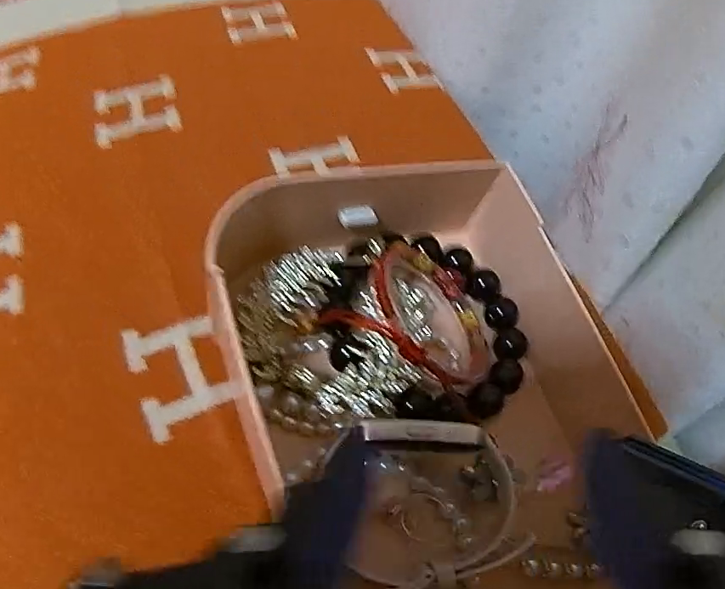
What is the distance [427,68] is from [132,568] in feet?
1.064

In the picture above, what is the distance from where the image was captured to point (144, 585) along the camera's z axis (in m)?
0.075

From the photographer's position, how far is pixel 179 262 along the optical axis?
0.688ft

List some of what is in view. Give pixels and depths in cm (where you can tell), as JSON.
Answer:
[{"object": "pink tray", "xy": [560, 279], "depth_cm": 19.4}, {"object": "black bead bracelet", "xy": [505, 330]}, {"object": "orange blanket", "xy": [8, 245]}, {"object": "watch", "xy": [441, 500], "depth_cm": 17.7}]

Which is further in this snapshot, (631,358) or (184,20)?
(184,20)

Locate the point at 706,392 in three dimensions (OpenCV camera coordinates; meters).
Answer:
(0.155, 0.045, 0.198)

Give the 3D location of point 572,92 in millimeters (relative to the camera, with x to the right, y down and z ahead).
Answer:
(119, -121, 274)

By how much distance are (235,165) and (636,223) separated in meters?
0.191

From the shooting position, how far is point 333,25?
33.1 cm

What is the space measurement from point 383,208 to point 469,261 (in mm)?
46

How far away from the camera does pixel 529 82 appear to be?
29.5 centimetres

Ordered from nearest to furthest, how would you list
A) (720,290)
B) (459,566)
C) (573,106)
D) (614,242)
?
(459,566)
(720,290)
(614,242)
(573,106)

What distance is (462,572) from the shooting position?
150 millimetres

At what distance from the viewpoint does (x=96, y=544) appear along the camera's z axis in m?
0.146

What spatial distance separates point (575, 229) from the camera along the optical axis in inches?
10.12

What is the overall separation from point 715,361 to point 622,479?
0.149 metres

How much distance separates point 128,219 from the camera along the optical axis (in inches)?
8.41

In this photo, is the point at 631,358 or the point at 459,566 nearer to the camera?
the point at 459,566
